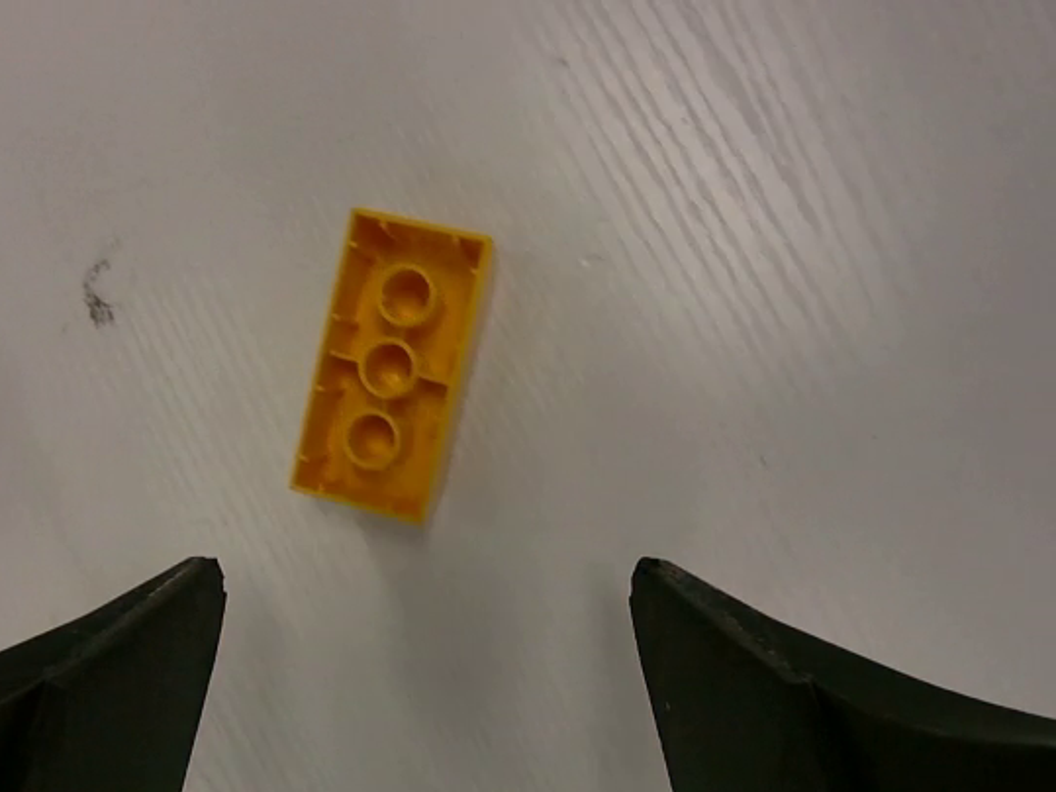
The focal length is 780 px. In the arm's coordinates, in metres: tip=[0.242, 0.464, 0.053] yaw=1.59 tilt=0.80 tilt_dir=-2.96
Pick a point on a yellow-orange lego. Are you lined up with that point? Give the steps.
Yellow-orange lego: pixel (392, 363)
Going straight down, the gripper lands at: (452, 539)
Error right in the image ≈ -0.011 m
Error up in the image ≈ 0.041 m
Image right, in the arm's axes = (cos(yaw), sin(yaw)) = (cos(1.59), sin(1.59)) = (-0.019, 1.000)
Image up, in the arm's axes = (-sin(yaw), cos(yaw)) = (-1.000, -0.019)
Move = error right * image right + error up * image up = -0.011 * (-0.019, 1.000) + 0.041 * (-1.000, -0.019) = (-0.041, -0.012) m
Goal = tip + move = (0.242, 0.464) + (-0.041, -0.012) = (0.201, 0.452) m
Distance to move = sqrt((-0.041)^2 + (-0.012)^2) = 0.043 m
Lined up (within 0.02 m)? 0.043 >= 0.02, so no
